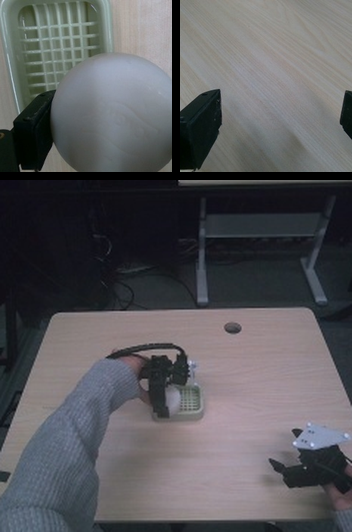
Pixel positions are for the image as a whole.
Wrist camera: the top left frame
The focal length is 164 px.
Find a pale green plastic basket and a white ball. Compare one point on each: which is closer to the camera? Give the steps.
Pale green plastic basket: pixel (56, 41), depth ~ 14.2 cm
White ball: pixel (117, 116), depth ~ 6.9 cm
Comparison: 6.9 < 14.2
Answer: white ball
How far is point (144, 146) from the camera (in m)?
0.071
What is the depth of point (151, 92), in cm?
6.9
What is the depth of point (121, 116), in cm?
6.9
